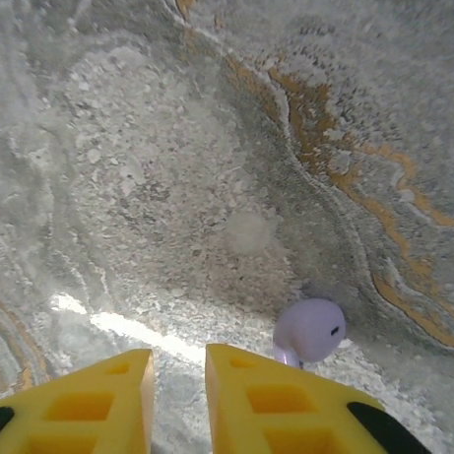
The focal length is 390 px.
Operator: In the left-right direction, how far is the tiny pale pinkish-lilac earbud at pixel column 309, row 330 from the fingers? Roughly is fine. Reply in plain English.
Robot: Roughly 3 cm to the right for the tiny pale pinkish-lilac earbud at pixel column 309, row 330.
